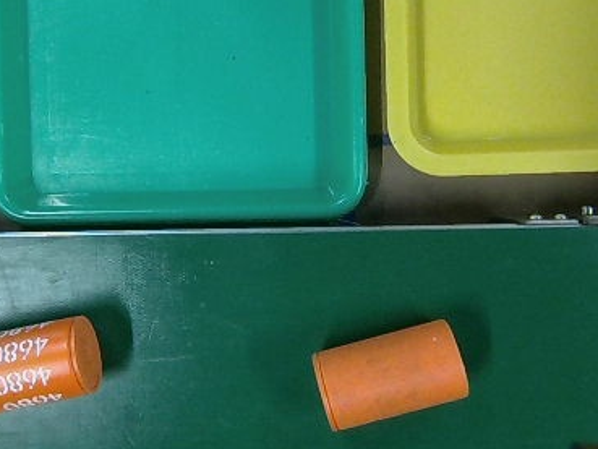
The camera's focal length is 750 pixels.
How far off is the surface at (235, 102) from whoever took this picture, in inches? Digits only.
20.3
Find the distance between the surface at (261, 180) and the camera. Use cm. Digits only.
51.9
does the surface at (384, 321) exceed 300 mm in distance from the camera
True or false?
true
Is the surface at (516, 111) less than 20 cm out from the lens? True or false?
false
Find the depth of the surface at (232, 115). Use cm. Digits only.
51.6
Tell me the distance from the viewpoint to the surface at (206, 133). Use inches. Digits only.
20.3
